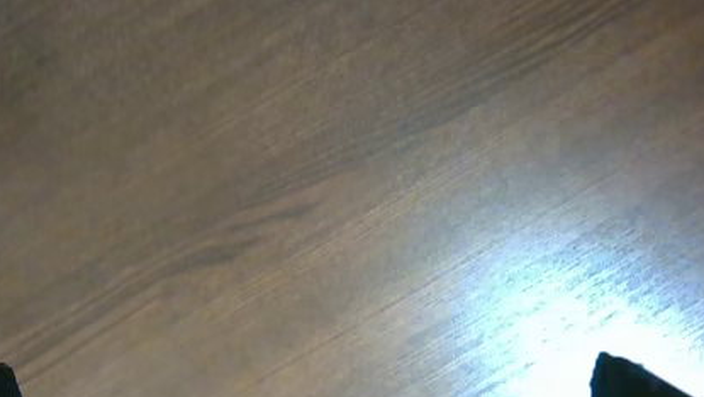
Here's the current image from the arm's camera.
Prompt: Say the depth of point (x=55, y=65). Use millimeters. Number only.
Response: 299

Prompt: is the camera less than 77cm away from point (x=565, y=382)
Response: Yes.

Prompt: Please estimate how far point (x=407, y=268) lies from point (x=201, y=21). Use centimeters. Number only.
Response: 18.9

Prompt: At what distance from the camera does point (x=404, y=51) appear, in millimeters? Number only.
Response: 327

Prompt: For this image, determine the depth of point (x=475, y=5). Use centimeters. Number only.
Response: 33.1

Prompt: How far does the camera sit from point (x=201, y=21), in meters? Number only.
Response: 0.309

